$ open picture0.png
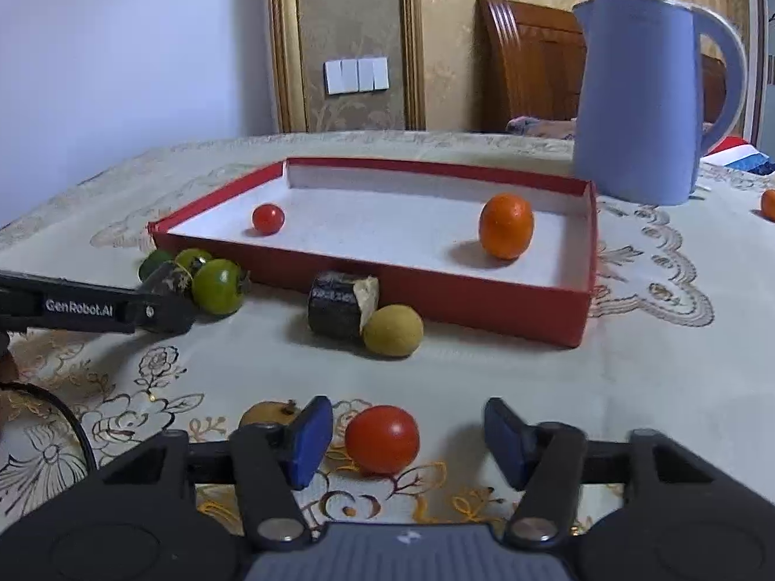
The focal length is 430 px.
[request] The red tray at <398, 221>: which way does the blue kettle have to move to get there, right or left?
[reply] left
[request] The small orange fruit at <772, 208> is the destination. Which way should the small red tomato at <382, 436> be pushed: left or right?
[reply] right
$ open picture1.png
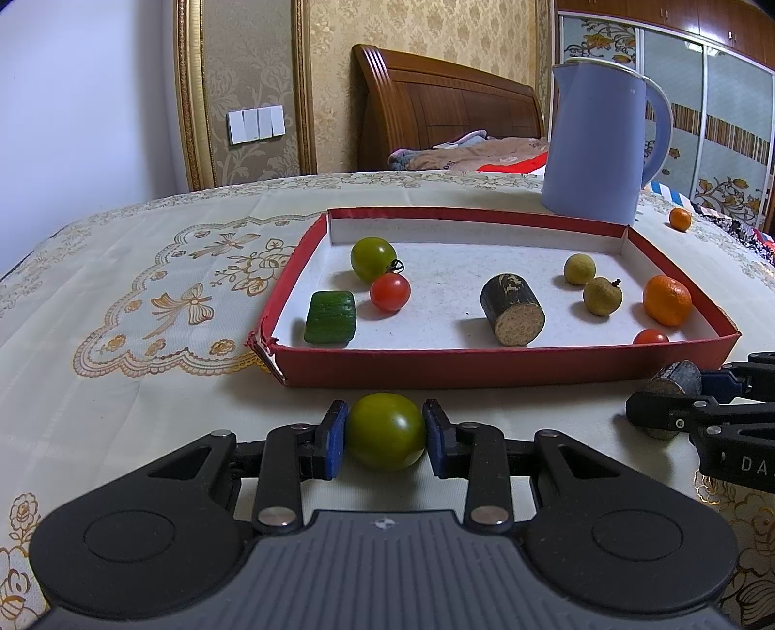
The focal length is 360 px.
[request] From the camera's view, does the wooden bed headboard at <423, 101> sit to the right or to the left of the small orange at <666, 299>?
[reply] left
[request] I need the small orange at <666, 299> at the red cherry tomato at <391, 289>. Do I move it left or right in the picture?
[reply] left
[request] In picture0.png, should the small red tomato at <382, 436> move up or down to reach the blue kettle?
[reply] up
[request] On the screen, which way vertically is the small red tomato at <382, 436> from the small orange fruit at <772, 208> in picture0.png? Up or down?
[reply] down
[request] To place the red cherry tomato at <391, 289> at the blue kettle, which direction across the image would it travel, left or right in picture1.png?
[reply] right
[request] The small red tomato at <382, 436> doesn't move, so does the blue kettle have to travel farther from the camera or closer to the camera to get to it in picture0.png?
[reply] closer
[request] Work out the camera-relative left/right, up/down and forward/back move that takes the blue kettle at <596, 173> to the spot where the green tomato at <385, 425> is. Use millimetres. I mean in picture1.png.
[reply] 277 to the left, then 233 down, then 257 back
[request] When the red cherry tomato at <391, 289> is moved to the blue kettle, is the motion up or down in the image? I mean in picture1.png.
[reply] up
